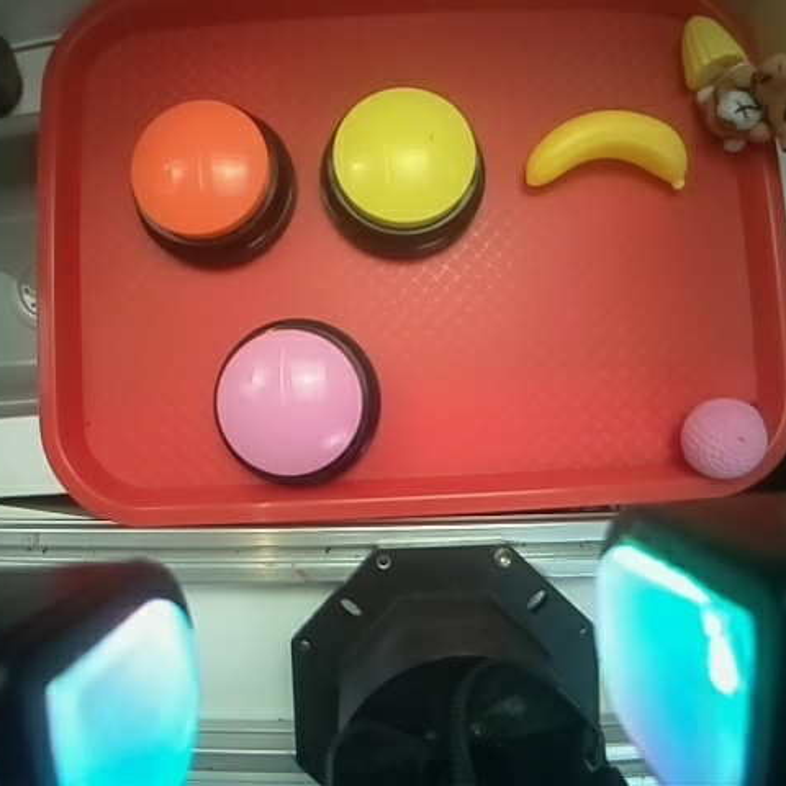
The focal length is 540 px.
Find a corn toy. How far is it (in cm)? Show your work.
Pixel: (704, 49)
Opposite edges: (682, 63), (729, 33)
Span in pixels = √((729 - 682)² + (63 - 33)²) = 56 px
True span ≈ 3.0 cm
Depth = focal length × true span / span in pixels = 540 × 3.0 / 56 = 28.9 cm
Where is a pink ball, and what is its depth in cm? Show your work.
Pixel: (721, 436)
Opposite edges: (680, 438), (768, 438)
Span in pixels = 768 - 680 = 88 px
True span ≈ 4.2 cm
Depth = focal length × true span / span in pixels = 540 × 4.2 / 88 = 25.8 cm
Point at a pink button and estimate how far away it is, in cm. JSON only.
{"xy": [293, 402], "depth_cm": 26.3}
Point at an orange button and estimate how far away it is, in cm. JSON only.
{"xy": [207, 179], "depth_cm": 26.4}
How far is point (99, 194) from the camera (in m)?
0.297
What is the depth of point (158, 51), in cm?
29.9
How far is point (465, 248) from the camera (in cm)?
29.7
